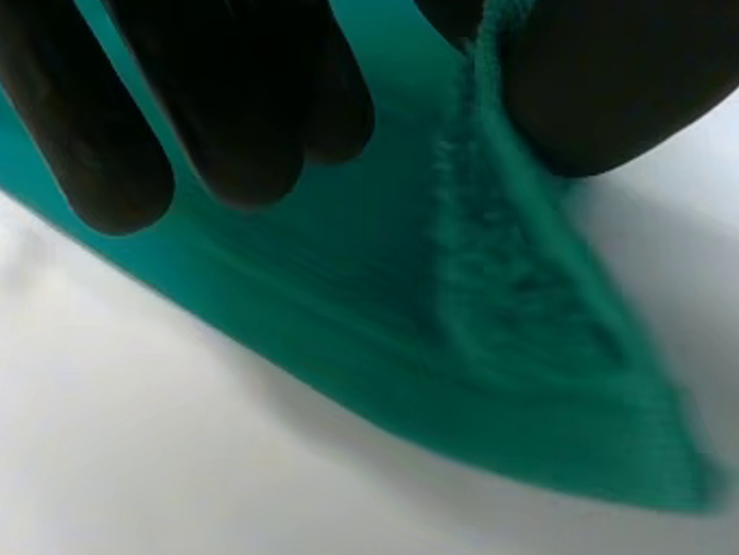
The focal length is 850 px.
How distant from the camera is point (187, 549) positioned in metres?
0.20

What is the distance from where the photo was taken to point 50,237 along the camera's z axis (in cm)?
23.7

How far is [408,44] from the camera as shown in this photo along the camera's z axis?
21.4cm

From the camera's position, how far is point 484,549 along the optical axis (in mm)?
178

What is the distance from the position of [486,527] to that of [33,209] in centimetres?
15.4

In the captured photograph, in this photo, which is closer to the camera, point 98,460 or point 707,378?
point 707,378

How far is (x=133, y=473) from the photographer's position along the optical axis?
20.5cm

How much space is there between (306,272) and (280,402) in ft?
0.10

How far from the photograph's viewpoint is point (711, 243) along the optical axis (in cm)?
18.0

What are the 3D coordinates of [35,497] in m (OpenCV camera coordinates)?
(-0.082, 0.054, 0.210)

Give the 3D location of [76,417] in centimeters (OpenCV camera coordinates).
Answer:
(-7.3, 3.5, 21.3)

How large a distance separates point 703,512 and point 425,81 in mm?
114

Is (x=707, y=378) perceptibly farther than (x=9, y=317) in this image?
No

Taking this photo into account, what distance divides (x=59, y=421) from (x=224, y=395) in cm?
4.5

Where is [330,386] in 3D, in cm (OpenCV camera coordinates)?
(-0.9, 2.5, 19.9)

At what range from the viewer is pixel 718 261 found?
17.9cm

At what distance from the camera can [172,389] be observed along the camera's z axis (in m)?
0.21

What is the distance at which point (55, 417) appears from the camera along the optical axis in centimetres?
21.4

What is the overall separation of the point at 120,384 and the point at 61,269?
42mm

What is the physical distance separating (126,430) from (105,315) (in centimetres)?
3.1
